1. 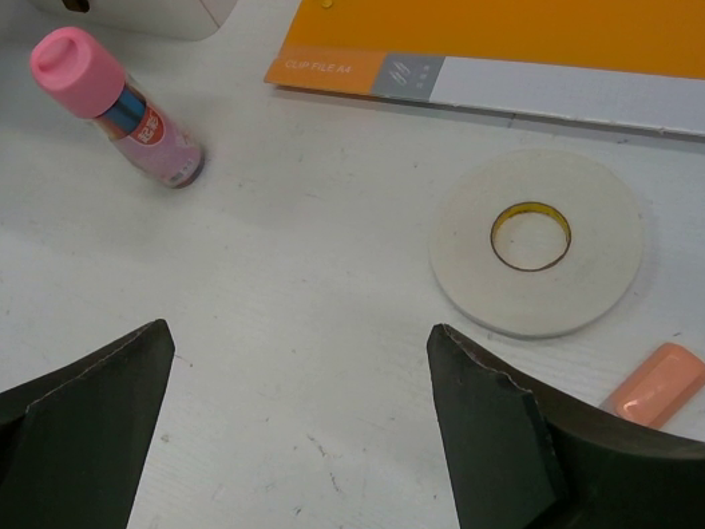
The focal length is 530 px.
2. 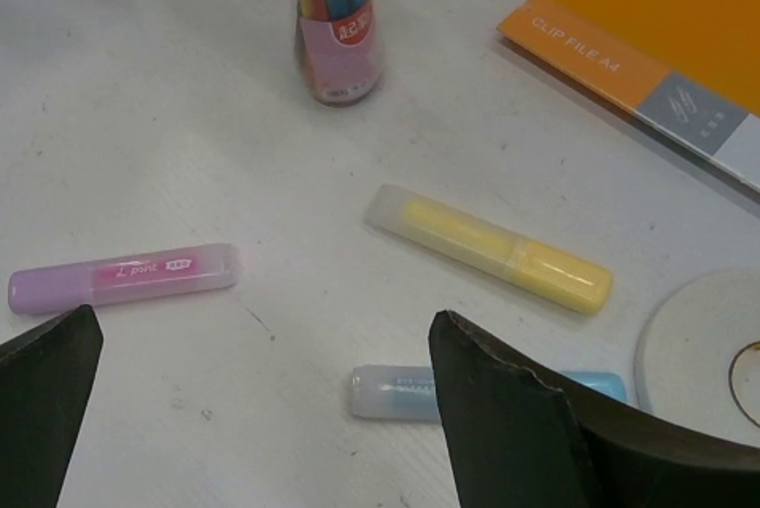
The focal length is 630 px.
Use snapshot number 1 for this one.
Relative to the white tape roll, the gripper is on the left.
